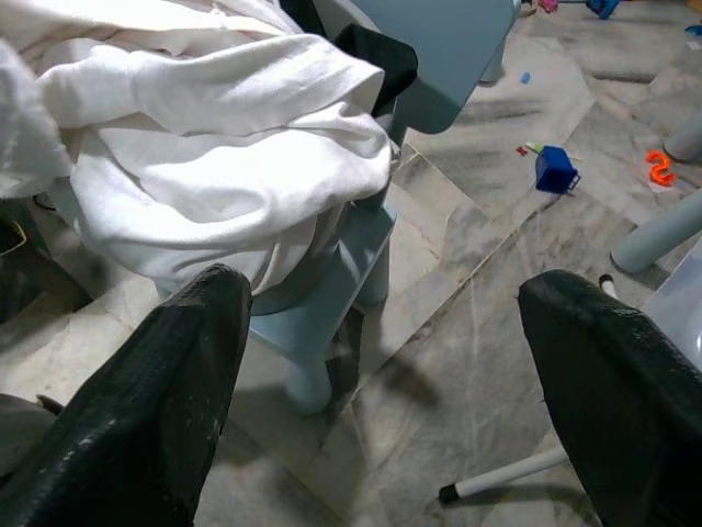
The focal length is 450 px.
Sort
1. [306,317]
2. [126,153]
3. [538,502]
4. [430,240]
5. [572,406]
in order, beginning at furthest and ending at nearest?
[430,240]
[538,502]
[306,317]
[126,153]
[572,406]

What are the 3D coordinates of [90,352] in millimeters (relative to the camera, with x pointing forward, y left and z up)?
(831, 483, -171)

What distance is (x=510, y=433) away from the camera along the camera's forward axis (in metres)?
0.836

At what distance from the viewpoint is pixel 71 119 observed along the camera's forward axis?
0.273m

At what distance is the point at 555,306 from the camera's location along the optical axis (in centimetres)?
8.5

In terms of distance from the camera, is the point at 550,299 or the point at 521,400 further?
the point at 521,400

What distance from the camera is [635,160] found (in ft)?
3.866

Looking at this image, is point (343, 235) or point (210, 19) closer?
point (210, 19)

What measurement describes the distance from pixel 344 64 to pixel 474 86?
7.85 inches

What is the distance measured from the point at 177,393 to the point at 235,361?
3.1 cm

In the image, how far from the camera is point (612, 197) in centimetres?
111.6

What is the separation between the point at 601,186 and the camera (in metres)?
1.127

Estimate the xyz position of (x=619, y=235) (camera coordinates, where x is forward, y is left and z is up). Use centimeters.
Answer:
(106.2, -64.5, 6.1)

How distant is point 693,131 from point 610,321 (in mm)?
1367

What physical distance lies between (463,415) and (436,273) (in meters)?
0.294

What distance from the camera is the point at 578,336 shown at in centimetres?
7.7

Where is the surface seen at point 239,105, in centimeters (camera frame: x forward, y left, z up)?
(28.7, 7.1, 10.0)

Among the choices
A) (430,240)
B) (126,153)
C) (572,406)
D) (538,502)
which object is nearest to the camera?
(572,406)

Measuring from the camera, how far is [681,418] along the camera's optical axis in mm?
58

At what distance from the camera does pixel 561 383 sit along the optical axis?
3.40 inches

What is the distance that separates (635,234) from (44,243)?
126.2cm

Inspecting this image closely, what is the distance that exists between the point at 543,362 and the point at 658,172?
1325 millimetres

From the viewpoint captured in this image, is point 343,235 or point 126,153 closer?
point 126,153
